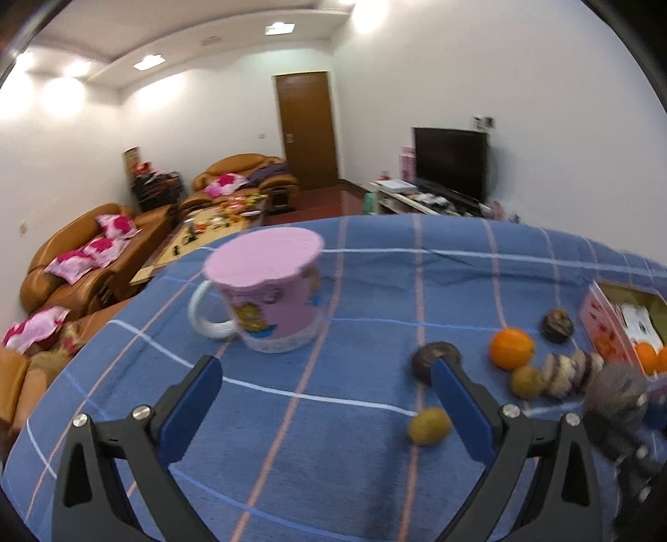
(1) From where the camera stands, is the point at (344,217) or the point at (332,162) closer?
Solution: the point at (344,217)
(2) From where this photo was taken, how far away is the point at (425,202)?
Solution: 5.3 feet
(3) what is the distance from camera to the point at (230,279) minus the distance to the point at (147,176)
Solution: -8.7 feet
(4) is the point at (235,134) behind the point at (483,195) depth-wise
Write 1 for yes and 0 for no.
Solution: 1
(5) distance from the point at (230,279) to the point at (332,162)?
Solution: 14.3 feet
